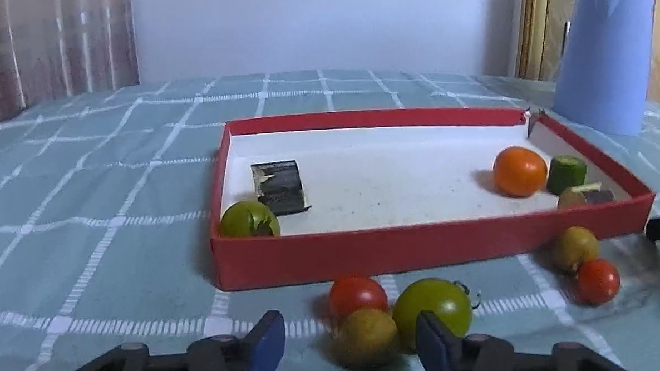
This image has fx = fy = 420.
- Give me the depth of the red tomato. (Unit: cm)
- ~19.8 cm
- Give me the depth of the red shallow box. (Unit: cm)
- ~21.6 cm
- Give me the depth of the yellowish fruit. (Unit: cm)
- ~16.1 cm
- Please work out how wide the yellowish fruit is. (Unit: cm)
- ~2.9 cm
